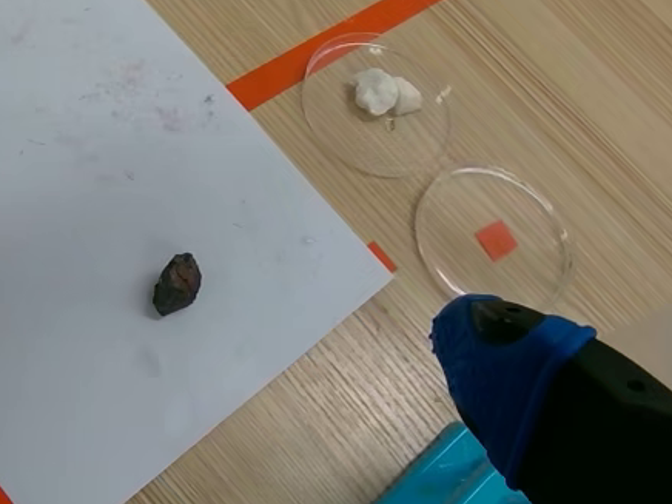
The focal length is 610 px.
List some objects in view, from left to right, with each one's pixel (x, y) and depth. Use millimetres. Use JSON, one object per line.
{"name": "dark brown rock", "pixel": [178, 285], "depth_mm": 264}
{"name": "white chunk", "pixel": [376, 93], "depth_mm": 334}
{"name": "clear petri dish", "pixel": [392, 147], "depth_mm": 340}
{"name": "white chunk", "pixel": [409, 100], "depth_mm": 342}
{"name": "clear petri dish", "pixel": [480, 230], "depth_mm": 335}

